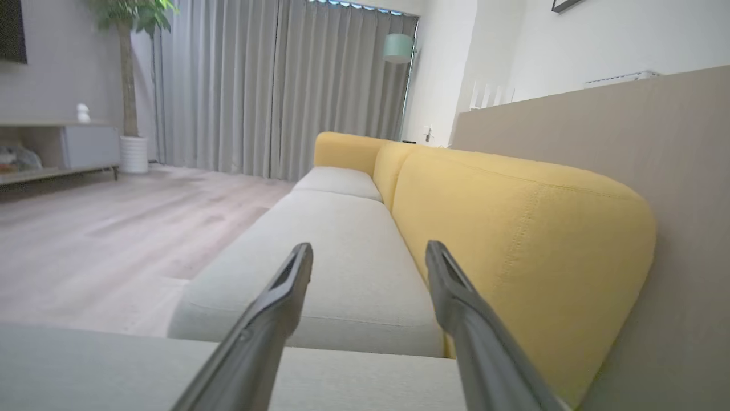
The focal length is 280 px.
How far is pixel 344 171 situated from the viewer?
2.399 meters

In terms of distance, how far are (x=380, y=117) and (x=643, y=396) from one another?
3.378 m

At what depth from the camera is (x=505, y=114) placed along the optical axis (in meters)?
1.108

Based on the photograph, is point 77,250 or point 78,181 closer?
point 77,250

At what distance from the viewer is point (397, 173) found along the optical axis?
157.8 cm

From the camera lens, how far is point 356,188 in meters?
1.773

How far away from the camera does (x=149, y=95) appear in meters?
3.142

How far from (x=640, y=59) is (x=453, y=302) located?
1.229 meters

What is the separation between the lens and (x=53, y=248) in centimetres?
123.0

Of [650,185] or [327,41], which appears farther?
[327,41]

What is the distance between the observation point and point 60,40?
2028 millimetres

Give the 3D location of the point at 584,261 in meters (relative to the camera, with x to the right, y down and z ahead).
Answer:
(0.369, 0.057, 0.465)

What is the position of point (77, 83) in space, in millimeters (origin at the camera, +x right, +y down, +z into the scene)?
(-2434, -1224, 2231)

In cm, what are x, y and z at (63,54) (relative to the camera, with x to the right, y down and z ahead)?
(-241.0, -138.2, 206.9)

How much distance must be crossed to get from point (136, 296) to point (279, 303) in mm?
1274

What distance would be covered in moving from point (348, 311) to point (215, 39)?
12.328 feet

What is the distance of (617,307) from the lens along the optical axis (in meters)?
0.496

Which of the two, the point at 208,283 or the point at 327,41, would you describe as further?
the point at 327,41

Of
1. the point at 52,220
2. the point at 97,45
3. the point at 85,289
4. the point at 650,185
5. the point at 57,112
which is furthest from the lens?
the point at 97,45

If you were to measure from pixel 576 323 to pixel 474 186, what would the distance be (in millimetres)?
328

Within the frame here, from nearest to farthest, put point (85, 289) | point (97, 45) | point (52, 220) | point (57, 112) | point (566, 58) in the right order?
point (85, 289) → point (566, 58) → point (52, 220) → point (57, 112) → point (97, 45)

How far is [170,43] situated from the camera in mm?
3044

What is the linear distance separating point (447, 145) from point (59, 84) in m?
3.027
